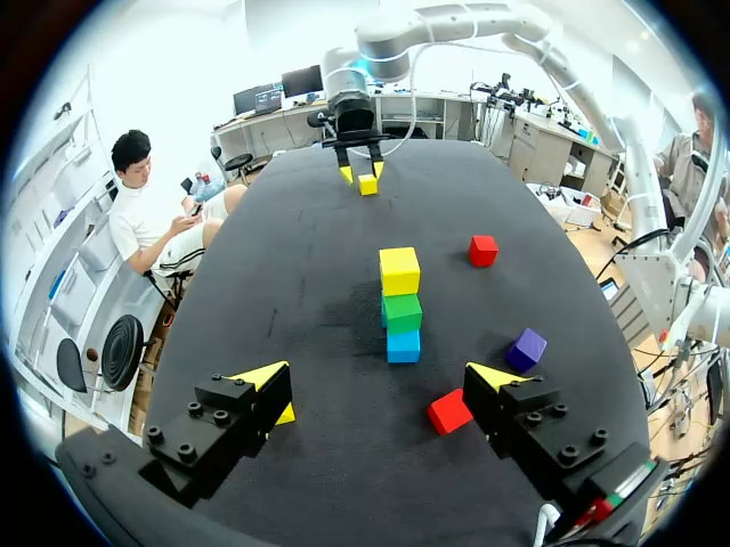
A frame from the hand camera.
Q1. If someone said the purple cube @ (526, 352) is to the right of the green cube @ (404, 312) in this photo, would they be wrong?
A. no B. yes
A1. A

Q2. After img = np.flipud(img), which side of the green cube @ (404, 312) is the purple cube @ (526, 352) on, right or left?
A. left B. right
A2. B

